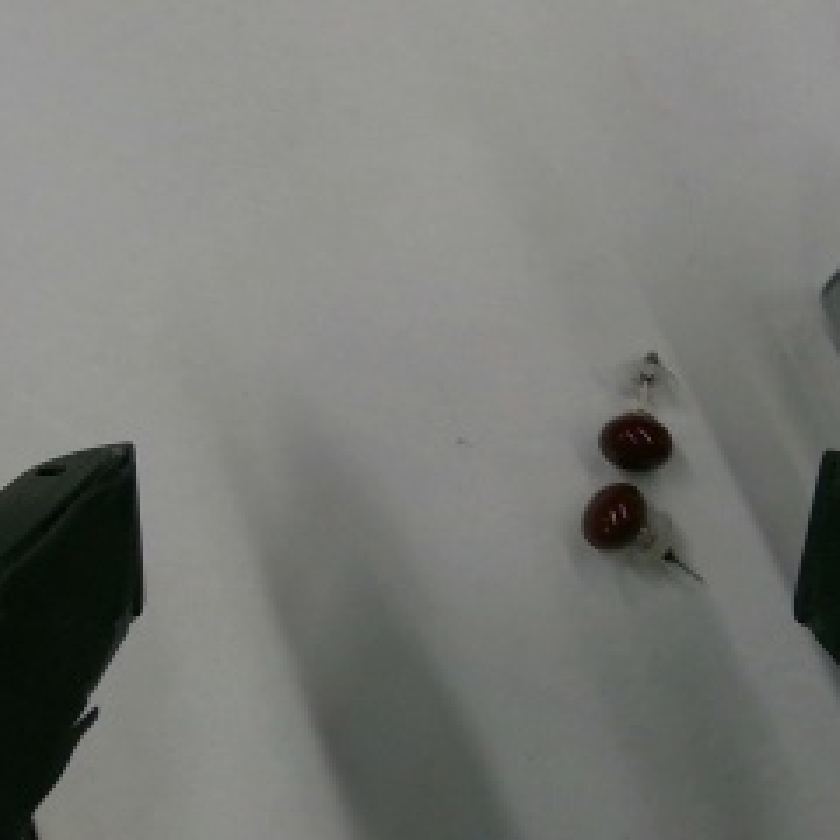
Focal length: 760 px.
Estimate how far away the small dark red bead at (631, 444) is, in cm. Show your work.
Real size ≈ 1.0 cm
Opposite edges: (602, 454), (665, 433)
Size in pixels = sqrt((665 - 602)^2 + (454 - 433)^2) = 66 px
Depth = focal length * real size / size in pixels = 760 * 1.0 / 66 = 11.5 cm
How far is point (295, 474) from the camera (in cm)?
13.4
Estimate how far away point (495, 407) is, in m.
0.132
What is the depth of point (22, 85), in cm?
15.9
